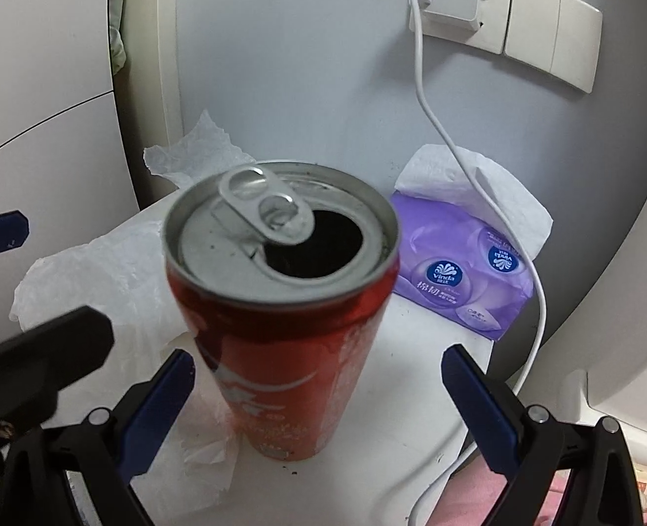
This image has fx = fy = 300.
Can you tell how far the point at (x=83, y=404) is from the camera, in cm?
The camera is 14.3 centimeters from the point at (x=83, y=404).
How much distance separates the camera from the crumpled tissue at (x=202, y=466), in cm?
The camera is 13.5 centimeters from the crumpled tissue at (x=202, y=466).
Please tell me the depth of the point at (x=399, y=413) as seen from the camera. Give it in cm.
Roughly 17.1 centimeters.
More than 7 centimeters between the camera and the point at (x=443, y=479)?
Yes.
